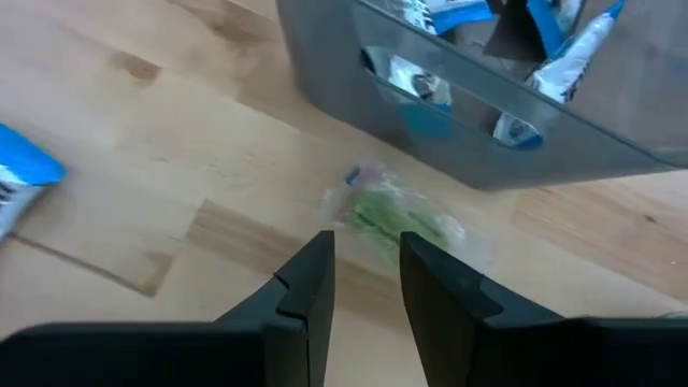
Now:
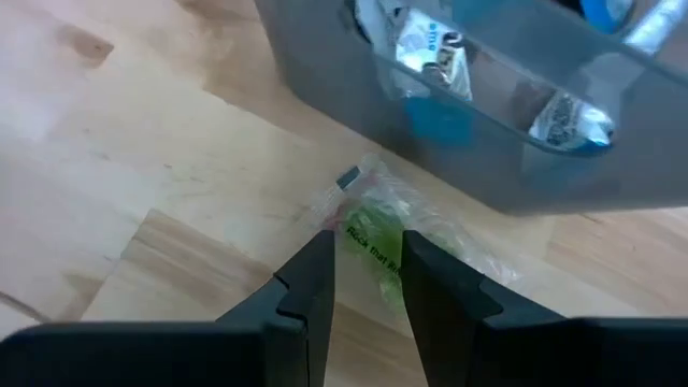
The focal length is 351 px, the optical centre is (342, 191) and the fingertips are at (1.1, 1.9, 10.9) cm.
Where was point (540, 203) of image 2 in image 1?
[503, 181]
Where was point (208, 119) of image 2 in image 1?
[240, 125]
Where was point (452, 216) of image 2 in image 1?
[436, 195]
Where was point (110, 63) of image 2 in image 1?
[159, 83]
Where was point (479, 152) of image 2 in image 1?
[456, 145]
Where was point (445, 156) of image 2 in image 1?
[430, 147]
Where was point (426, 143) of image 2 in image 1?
[415, 138]
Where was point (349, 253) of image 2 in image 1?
[357, 234]
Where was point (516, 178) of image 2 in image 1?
[484, 164]
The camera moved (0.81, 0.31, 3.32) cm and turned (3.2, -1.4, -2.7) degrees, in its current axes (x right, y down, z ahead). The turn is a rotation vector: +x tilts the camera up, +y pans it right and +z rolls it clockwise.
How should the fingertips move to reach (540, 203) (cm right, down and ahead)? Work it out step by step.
In image 1: (503, 181)
Lens distortion: small
With the camera's turn undone = (503, 181) rotated by (-3.2, 1.4, 2.7) degrees = (513, 208)
Disparity in x = 513 - 540 = -27 px
Pixels from centre = 513 - 342 = 171 px
Depth = (focal length * move right - pixels from centre * move ahead) / disparity = (351 * 0.81 - 171 * 3.32) / (-27) = (284.31 - 567.72) / (-27) = -283.41 / (-27) = 10.5 cm
Right of the camera = (x - centre x) * depth / focal length = (540 - 342) * 10.5 / 351 = 5.9 cm
Down from the camera = (y - centre y) * depth / focal length = (203 - 191) * 10.5 / 351 = 0.4 cm
Offset = (right, down, depth) - fingertips = (5.9, 0.4, 10.5) - (1.1, 1.9, 10.9) = (4.8, -1.5, -0.4) cm
Between the fingers? maybe
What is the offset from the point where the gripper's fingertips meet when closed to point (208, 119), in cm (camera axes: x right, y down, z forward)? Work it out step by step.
In image 1: (240, 125)
Lens distortion: small
With the camera's turn undone = (240, 125) rotated by (-3.2, 1.4, 2.7) degrees = (253, 141)
Disparity in x = 253 - 208 = 45 px
Pixels from centre = 253 - 342 = -89 px
Depth = (focal length * move right - pixels from centre * move ahead) / disparity = (351 * 0.81 - (-89) * 3.32) / 45 = (284.31 - (-295.48)) / 45 = 579.79 / 45 = 12.9 cm
Right of the camera = (x - centre x) * depth / focal length = (208 - 342) * 12.9 / 351 = -4.9 cm
Down from the camera = (y - centre y) * depth / focal length = (119 - 191) * 12.9 / 351 = -2.6 cm
Offset = (right, down, depth) - fingertips = (-4.9, -2.6, 12.9) - (1.1, 1.9, 10.9) = (-6.0, -4.5, 2.0) cm
Between the fingers? no
